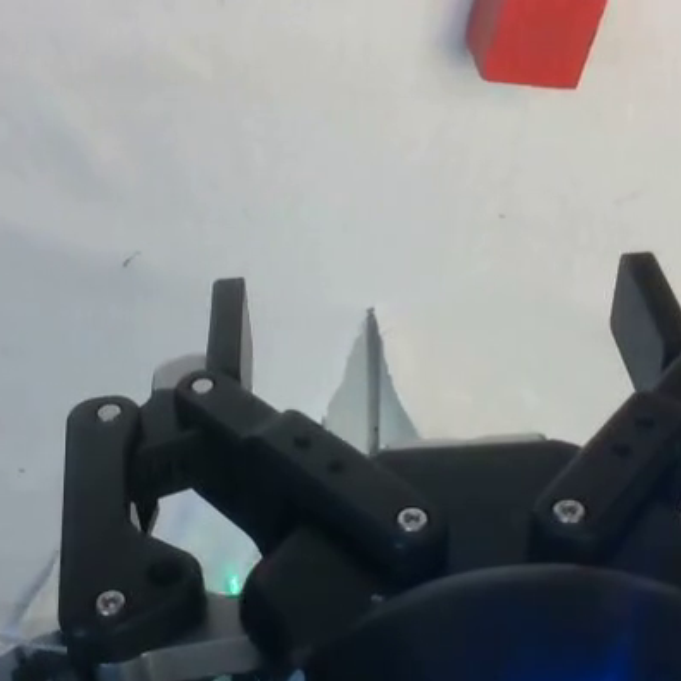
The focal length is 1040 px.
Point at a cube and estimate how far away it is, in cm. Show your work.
Pixel: (537, 38)
Opposite edges: (463, 44), (592, 44)
Apparent size = 592 - 463 = 129 px
Actual size ~ 6.6 cm
Depth = focal length * actual size / apparent size = 1040 * 6.6 / 129 = 53.2 cm
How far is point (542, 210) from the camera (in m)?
0.627
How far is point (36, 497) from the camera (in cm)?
78.8
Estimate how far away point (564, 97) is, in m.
0.574
